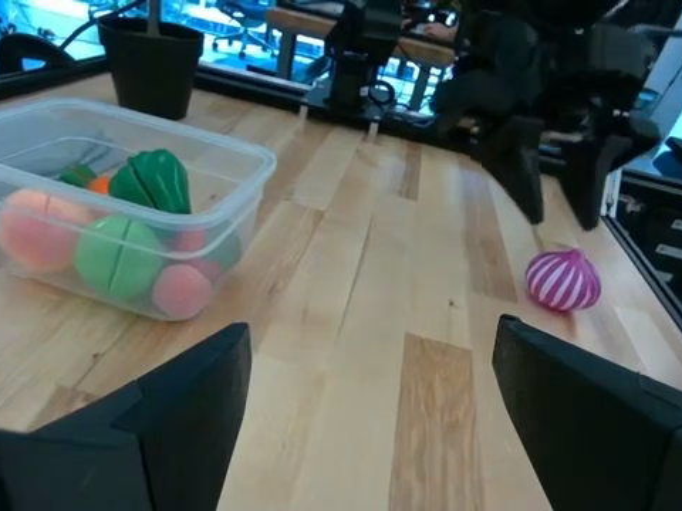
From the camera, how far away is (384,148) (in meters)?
0.646

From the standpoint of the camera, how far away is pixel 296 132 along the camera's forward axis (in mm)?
627

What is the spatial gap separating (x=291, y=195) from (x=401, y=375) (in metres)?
0.240

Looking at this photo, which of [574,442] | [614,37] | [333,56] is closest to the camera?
[574,442]

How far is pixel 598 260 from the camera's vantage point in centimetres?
47.9

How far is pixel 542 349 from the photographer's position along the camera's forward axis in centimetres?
8.7

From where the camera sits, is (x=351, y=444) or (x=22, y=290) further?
(x=22, y=290)

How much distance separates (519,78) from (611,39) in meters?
0.066

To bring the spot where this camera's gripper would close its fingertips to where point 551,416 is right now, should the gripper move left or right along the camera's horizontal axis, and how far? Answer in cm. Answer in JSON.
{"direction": "right", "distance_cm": 3.1}

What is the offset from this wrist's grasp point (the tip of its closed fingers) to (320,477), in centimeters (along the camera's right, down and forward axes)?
(-1.7, 8.5, 10.6)

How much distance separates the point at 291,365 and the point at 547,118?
27.6 centimetres

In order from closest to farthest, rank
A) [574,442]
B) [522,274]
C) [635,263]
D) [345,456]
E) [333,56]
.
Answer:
[574,442] → [345,456] → [522,274] → [635,263] → [333,56]

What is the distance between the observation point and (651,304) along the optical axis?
423 mm

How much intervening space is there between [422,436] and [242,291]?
0.152 meters

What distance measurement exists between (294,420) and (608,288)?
0.338 m

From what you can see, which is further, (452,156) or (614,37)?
(452,156)

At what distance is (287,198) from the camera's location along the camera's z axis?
458 millimetres

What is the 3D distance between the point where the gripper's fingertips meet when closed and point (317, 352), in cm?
18.1

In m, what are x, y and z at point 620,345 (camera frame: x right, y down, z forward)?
(0.215, 0.070, 0.358)

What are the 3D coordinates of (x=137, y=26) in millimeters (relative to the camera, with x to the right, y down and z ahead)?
(-250, -281, 555)

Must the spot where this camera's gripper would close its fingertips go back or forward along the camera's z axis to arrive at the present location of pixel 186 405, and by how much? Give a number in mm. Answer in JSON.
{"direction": "back", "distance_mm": 40}

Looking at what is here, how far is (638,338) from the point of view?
372 millimetres

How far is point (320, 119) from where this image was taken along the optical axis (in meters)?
0.698

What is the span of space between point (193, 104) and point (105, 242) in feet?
1.530

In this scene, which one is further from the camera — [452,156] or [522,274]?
[452,156]

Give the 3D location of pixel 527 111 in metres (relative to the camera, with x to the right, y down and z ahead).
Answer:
(0.141, -0.109, 0.352)

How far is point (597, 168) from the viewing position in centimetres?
37.7
